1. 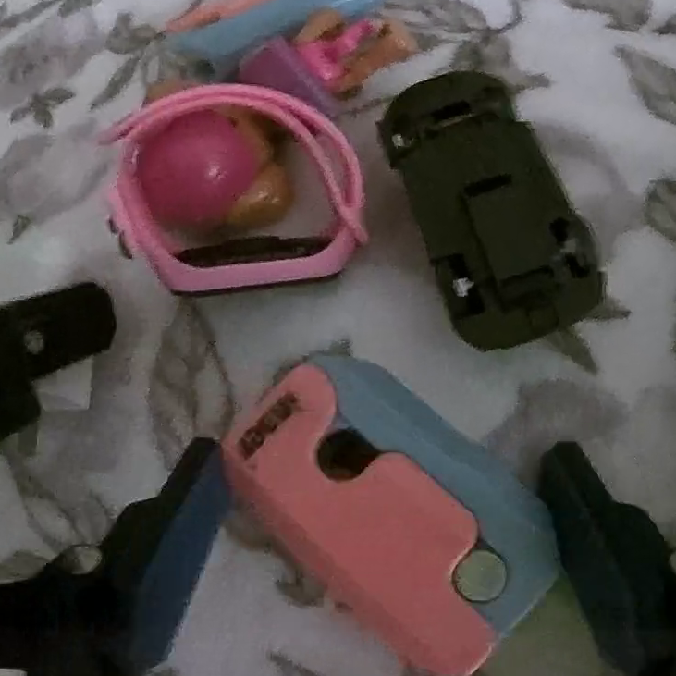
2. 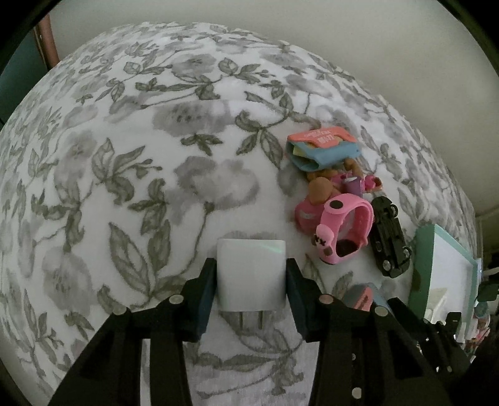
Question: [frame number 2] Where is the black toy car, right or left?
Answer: right

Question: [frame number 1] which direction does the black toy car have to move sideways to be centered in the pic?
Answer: left

